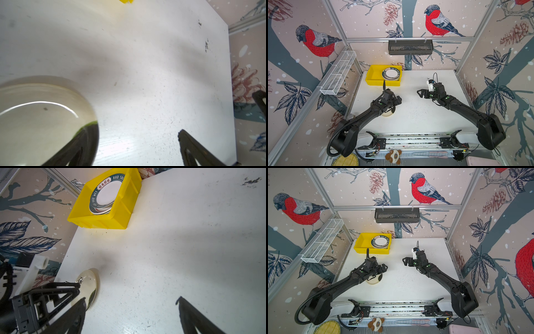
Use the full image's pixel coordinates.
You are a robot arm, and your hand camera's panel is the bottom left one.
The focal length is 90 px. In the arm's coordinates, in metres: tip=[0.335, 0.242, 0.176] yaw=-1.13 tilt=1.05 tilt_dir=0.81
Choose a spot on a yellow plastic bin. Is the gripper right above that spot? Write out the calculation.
Yellow plastic bin: pixel (123, 211)
Where the gripper would land: (169, 301)
Error right in the picture ~ -0.098 m
Error up in the picture ~ 0.278 m
Picture right, in the arm's axes = (cos(yaw), sin(yaw)) = (cos(-1.13), sin(-1.13)) = (0.427, -0.904)
Picture up, in the arm's axes = (-sin(yaw), cos(yaw)) = (0.904, 0.427)
Move = error right * picture right + error up * picture up = -0.098 * (0.427, -0.904) + 0.278 * (0.904, 0.427) = (0.209, 0.207) m
Target = tip + move = (0.335, 0.242) + (0.209, 0.207) = (0.544, 0.449) m
Length of the move = sqrt(0.209**2 + 0.207**2) = 0.294 m
Lined up (within 0.02 m)? 0.294 >= 0.02, so no
